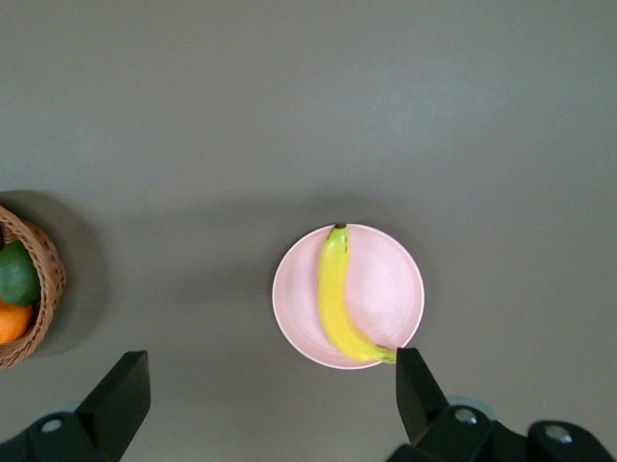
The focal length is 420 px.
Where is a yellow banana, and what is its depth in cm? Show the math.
Pixel: (342, 331)
Endpoints: (323, 246), (367, 362)
Size in the image = √((367 - 323)² + (362 - 246)²) = 124 px
Actual size ≈ 16.6 cm
Distance = focal length · actual size / size in the image = 420 · 16.6 / 124 = 56.2 cm
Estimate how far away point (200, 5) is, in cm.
54.5
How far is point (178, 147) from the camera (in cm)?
57.0
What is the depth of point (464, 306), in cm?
55.8
